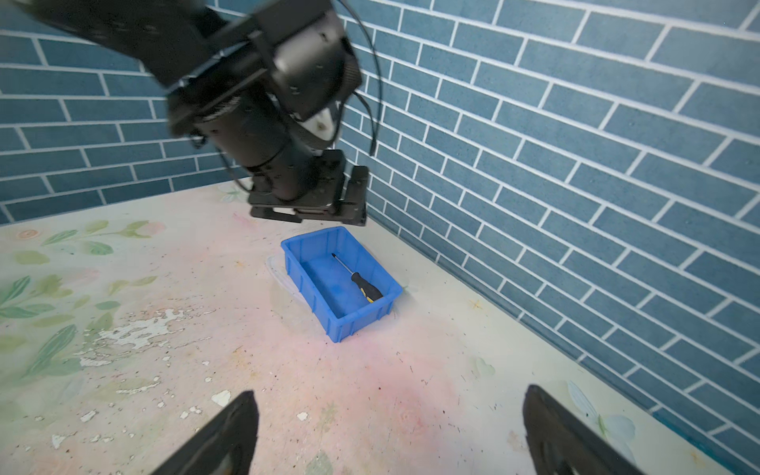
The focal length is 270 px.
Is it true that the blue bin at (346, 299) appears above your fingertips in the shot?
Yes.

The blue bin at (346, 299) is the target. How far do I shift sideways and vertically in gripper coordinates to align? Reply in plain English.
Go 64 mm left and 217 mm down.

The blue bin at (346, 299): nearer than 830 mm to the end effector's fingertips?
yes

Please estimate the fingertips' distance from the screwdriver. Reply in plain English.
The screwdriver is 395 mm away.

